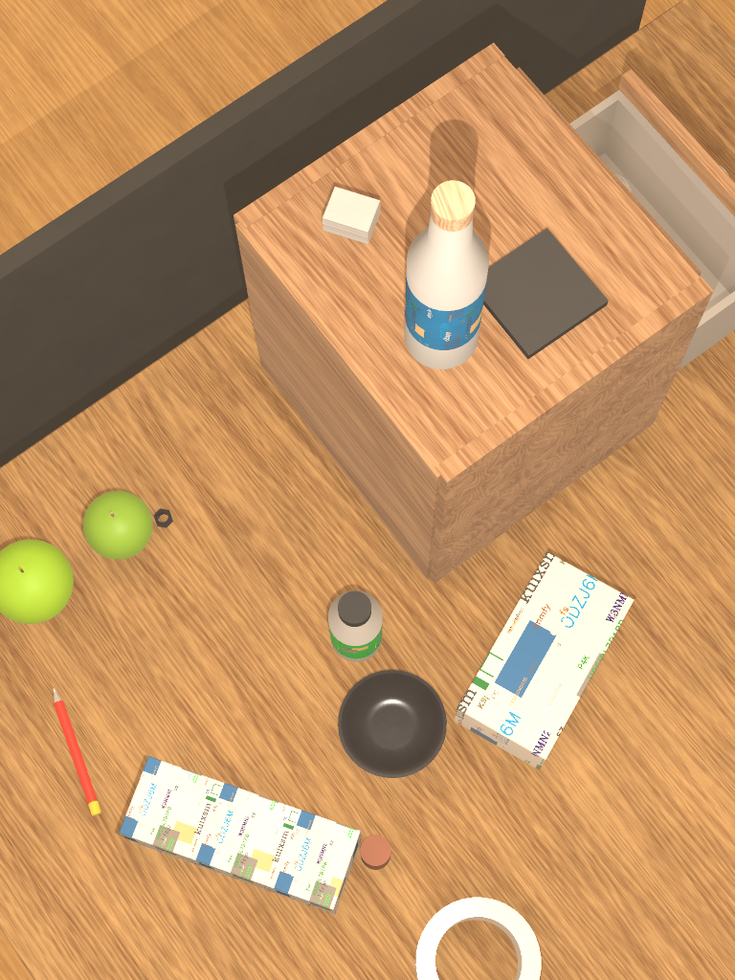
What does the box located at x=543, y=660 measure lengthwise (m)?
~0.18 m
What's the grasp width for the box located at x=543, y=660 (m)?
~0.09 m
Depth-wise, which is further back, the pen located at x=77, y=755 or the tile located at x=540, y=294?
The pen
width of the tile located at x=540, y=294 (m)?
~0.08 m
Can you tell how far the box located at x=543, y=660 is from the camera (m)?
~1.51 m
